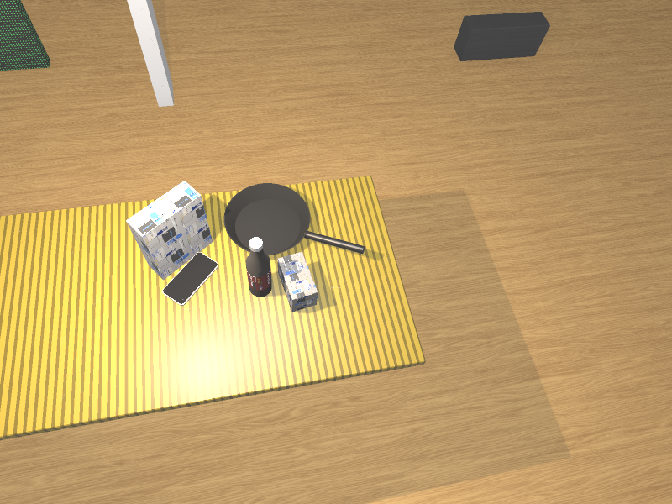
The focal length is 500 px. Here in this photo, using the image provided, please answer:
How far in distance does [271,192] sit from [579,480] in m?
1.484

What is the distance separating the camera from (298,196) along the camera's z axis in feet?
4.717

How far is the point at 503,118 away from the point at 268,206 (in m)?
1.721

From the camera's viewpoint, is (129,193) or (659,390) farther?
(129,193)

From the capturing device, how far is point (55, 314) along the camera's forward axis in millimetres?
1247

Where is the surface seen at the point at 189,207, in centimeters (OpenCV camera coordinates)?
(-35.2, -10.6, 119.4)

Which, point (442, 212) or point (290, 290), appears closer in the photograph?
point (290, 290)

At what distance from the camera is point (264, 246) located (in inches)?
54.72

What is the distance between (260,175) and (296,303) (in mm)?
1204

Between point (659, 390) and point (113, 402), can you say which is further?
point (659, 390)

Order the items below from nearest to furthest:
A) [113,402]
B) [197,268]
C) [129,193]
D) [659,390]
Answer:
1. [113,402]
2. [197,268]
3. [659,390]
4. [129,193]

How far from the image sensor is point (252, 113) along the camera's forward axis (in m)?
2.521

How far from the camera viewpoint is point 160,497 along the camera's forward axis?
1640 millimetres

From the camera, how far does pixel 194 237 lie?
1.297 m

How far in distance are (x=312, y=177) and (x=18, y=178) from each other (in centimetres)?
130.4

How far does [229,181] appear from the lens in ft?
7.550

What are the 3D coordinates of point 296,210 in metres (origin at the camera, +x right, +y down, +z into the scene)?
(-0.114, -0.121, 1.452)

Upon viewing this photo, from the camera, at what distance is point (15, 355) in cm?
118.9

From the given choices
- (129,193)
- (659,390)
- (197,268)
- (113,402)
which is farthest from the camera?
(129,193)

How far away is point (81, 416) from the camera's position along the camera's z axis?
1.134 metres

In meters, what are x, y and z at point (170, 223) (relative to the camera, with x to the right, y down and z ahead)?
(-0.391, -0.067, 1.179)

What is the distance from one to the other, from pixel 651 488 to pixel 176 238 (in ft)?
6.061

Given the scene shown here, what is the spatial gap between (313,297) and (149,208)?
45.0 centimetres
